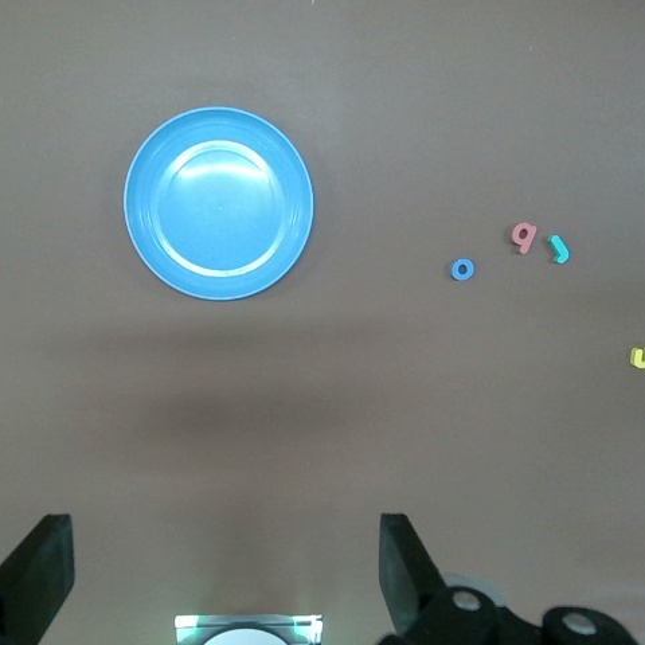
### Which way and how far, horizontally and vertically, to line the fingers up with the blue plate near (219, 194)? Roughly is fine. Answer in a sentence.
The move is 3 cm to the left and 17 cm up.

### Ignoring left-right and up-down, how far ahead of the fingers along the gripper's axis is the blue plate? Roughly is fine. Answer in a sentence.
It's 41 cm.

